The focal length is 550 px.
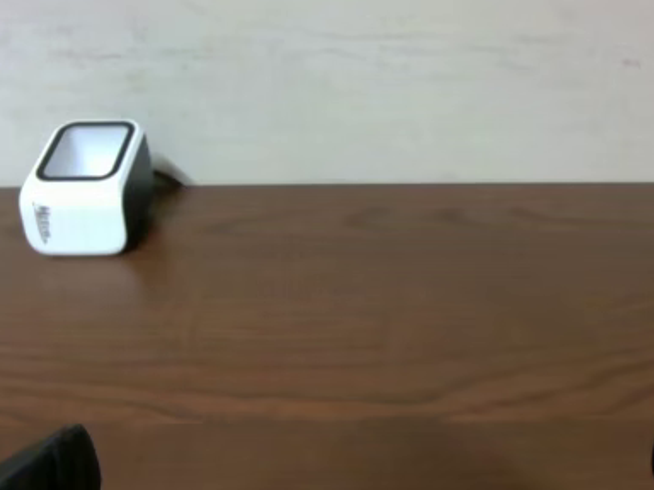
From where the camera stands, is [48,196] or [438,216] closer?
[48,196]

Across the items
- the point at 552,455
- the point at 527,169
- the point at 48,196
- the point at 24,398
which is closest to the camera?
the point at 552,455

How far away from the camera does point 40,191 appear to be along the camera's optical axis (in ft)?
1.537

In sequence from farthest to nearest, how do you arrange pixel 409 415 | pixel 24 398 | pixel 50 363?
1. pixel 50 363
2. pixel 24 398
3. pixel 409 415

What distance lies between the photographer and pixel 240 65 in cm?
55.4

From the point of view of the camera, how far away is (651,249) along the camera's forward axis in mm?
459

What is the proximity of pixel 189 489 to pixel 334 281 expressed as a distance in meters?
0.201

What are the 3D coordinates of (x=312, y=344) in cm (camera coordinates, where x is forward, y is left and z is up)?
(37.1, 0.9, -6.7)

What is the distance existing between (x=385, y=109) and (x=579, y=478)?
1.304ft

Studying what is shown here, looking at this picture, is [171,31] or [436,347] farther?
[171,31]

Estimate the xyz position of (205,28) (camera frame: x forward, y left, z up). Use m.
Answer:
(0.541, 0.115, 0.206)

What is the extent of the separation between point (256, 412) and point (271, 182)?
0.335 m

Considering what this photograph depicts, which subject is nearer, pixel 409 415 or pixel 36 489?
pixel 36 489

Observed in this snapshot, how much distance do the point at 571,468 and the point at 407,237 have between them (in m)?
0.258

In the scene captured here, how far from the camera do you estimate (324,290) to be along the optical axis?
0.429 metres

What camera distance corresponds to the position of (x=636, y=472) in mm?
269

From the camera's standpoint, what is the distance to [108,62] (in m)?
0.564

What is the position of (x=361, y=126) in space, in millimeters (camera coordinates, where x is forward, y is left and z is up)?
(575, -37, 122)

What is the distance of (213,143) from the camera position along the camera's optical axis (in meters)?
0.596

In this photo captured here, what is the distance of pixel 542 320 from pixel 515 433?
11.0 centimetres

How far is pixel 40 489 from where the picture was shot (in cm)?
8.1

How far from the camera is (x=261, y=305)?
41.4 centimetres

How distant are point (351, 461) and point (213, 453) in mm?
74
